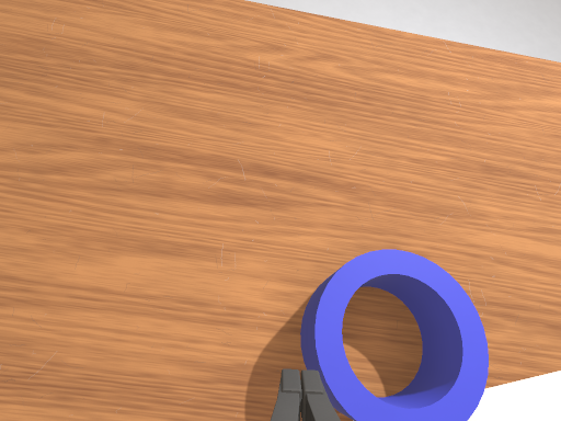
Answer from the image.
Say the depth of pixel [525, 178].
32.1 centimetres.
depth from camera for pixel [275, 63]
33.9 centimetres.
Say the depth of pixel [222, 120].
30.4 centimetres.
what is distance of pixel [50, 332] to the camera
22.2 centimetres.
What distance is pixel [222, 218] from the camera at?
26.8 centimetres.
